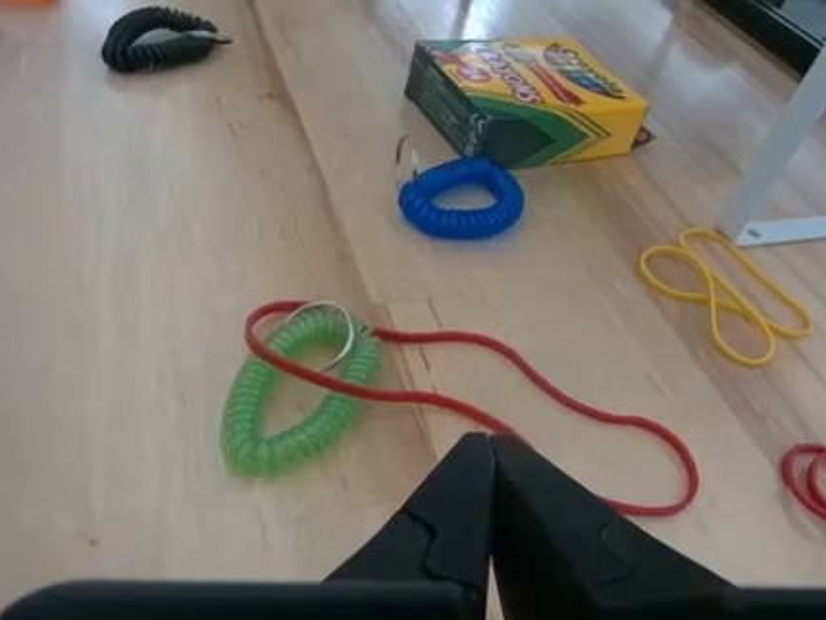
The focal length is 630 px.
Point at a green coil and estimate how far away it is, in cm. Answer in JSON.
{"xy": [260, 455], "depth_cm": 16.9}
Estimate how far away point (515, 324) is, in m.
0.22
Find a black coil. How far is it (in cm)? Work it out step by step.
Pixel: (128, 56)
Edge pixels: (102, 44), (216, 31)
Apparent span = √((216 − 102)² + (44 − 31)²) = 115 px
True span ≈ 5.3 cm
Depth = focal length × true span / apparent span = 630 × 5.3 / 115 = 29.0 cm
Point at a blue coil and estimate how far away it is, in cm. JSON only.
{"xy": [457, 224], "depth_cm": 24.5}
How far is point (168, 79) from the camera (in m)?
0.28
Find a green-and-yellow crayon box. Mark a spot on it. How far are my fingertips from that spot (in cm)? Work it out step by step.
Where the fingertips would meet: pixel (500, 460), depth ≈ 10.9 cm
Green-and-yellow crayon box: pixel (530, 106), depth ≈ 27.7 cm
Forward = object depth − fingertip depth = 27.7 − 10.9 = 16.8 cm
Right of the fingertips ≈ 3.0 cm
Down from the fingertips ≈ -12.9 cm
Total distance = √(forward² + right² + down²) = √(16.8² + 3.0² + (-12.9)²) = 21.4 cm
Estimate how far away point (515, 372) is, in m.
0.21
